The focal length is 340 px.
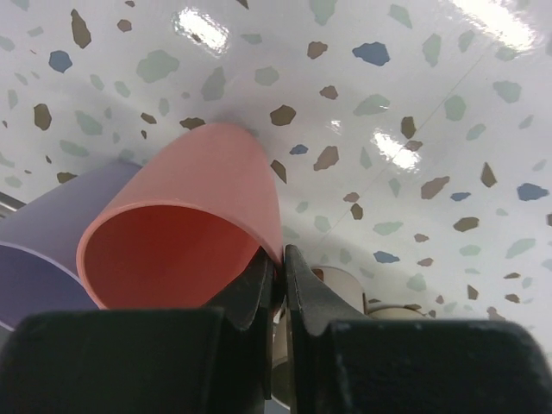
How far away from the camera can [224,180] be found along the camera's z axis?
0.132m

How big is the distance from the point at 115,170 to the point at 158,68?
7.2cm

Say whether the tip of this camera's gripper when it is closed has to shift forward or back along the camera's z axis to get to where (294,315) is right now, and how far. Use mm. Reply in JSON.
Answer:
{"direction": "back", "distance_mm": 74}

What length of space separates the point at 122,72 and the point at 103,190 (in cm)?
7.3

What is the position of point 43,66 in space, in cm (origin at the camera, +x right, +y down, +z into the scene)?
(-14.9, -9.1, 20.9)

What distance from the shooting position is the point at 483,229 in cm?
23.3

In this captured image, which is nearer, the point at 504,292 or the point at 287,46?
the point at 287,46

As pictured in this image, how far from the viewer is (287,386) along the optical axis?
250 mm

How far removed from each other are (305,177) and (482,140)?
10.9cm

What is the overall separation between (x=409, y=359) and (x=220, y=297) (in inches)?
2.53

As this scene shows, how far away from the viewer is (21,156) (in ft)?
0.823

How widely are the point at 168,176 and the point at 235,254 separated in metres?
0.069

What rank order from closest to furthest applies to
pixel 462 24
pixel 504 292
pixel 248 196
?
pixel 248 196 < pixel 462 24 < pixel 504 292

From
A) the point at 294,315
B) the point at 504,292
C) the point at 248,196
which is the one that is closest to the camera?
the point at 294,315

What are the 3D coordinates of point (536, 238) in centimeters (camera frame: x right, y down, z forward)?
(17.6, 1.8, 23.2)

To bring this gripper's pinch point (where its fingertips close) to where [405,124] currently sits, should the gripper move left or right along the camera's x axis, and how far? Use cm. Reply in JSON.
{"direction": "right", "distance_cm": 7.4}

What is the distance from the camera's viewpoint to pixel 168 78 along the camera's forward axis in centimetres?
20.3

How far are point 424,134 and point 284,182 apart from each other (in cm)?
9.3

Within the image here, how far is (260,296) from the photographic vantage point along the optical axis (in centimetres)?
8.9

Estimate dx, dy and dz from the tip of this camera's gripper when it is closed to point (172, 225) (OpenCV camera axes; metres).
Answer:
(-0.058, -0.011, 0.033)

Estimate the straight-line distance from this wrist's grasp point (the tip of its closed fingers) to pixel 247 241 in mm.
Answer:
39

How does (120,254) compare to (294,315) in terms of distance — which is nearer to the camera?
(294,315)

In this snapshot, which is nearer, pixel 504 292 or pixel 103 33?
pixel 103 33

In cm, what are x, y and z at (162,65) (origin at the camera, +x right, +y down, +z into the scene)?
(-7.1, -8.7, 19.9)

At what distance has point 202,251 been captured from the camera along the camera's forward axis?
18.6 cm

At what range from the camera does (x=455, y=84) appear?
18.4 cm

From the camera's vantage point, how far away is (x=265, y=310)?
79 millimetres
